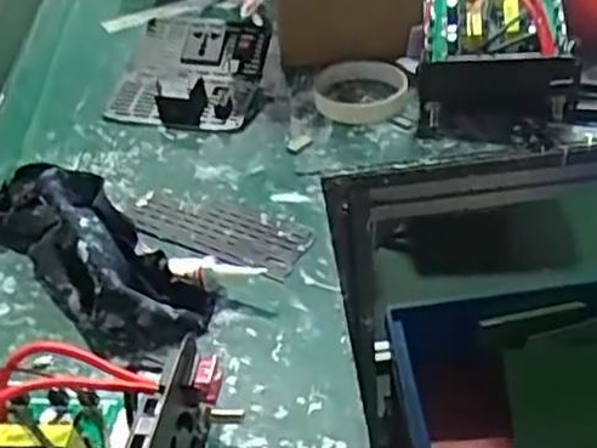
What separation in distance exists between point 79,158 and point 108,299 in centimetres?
21.7

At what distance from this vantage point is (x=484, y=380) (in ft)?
3.443

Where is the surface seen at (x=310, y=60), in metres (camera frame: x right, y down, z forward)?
(0.012, -0.165, 0.737)

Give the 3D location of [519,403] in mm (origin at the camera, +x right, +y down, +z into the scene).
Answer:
(323, 263, 1044)

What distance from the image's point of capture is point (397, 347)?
3.582 ft

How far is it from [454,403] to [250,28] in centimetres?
62.4

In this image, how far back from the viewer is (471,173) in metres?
0.602

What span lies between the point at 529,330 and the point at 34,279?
2.572 ft

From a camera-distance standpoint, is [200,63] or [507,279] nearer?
[200,63]

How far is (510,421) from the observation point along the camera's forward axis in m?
1.044

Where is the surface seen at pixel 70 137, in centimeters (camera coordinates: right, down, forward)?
(-19.8, -7.5, 65.4)

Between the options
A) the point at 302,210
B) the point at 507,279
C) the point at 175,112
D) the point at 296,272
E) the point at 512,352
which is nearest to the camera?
the point at 296,272

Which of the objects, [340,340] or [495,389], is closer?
[340,340]

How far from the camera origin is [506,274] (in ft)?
5.097

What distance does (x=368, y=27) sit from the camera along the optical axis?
2.218 ft

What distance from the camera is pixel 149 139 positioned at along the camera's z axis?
0.645 metres

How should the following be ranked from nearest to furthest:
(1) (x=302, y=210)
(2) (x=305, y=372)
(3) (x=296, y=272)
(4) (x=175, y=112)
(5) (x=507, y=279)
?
(2) (x=305, y=372), (3) (x=296, y=272), (1) (x=302, y=210), (4) (x=175, y=112), (5) (x=507, y=279)

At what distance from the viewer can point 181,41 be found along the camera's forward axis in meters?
0.724

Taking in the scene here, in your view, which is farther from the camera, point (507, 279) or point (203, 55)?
point (507, 279)

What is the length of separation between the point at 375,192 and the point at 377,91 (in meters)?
0.120

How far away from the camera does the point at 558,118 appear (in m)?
0.606

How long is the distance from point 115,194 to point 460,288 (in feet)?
3.659

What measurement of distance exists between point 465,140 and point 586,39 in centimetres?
21.9
